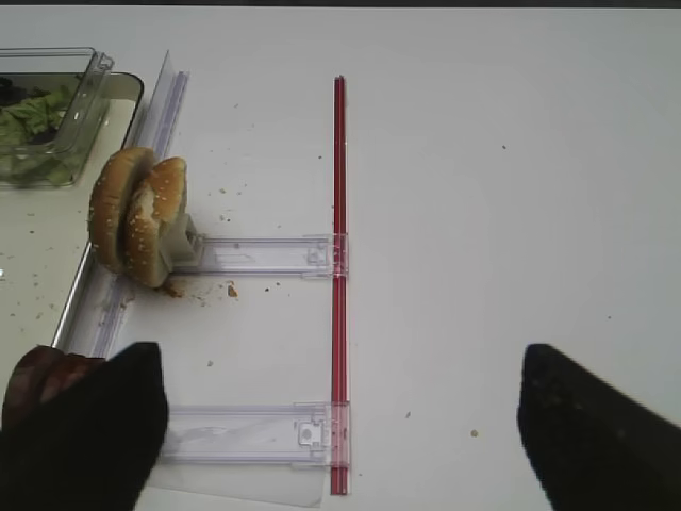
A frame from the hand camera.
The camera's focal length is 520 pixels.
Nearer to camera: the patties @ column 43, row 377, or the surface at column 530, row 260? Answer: the patties @ column 43, row 377
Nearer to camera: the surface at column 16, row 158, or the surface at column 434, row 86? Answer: the surface at column 16, row 158
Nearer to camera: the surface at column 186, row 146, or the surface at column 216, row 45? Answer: the surface at column 186, row 146
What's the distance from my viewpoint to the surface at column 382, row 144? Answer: roughly 0.489 metres
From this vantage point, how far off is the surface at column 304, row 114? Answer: roughly 0.513 metres
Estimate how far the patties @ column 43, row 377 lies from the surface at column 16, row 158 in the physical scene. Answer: roughly 0.238 metres
